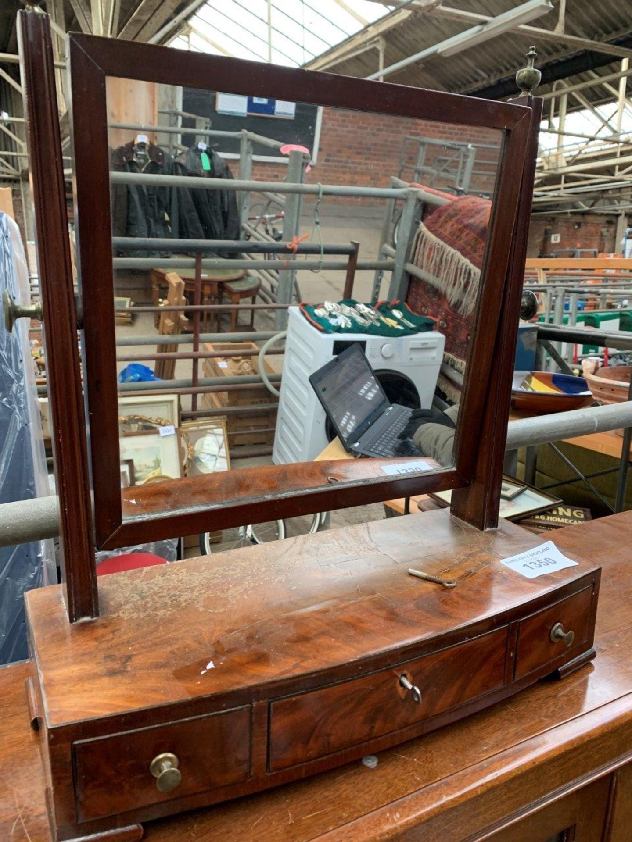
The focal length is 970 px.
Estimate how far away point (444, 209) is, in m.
1.055
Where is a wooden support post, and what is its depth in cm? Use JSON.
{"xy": [60, 318], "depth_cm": 83.1}
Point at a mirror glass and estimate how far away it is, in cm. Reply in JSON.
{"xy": [289, 293], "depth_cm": 103.8}
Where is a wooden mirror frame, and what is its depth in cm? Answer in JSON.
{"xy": [64, 305], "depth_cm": 82.9}
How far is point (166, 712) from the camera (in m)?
0.823
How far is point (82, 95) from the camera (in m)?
0.800
